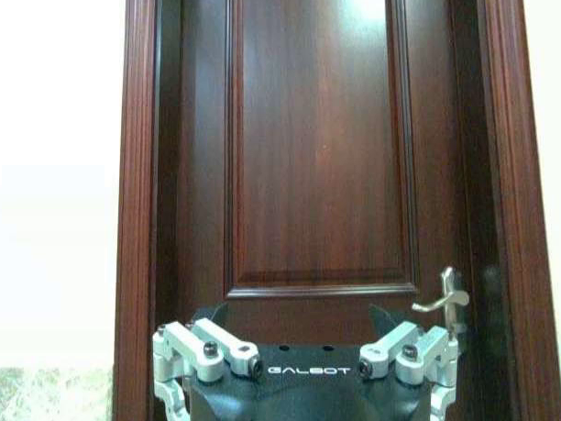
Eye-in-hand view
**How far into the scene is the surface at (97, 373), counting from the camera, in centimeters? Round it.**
Roughly 60 centimeters.

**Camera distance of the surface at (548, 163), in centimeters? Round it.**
It's 57 centimeters away.

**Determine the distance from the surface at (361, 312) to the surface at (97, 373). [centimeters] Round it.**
It comes to 56 centimeters.

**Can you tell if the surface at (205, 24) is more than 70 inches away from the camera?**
No

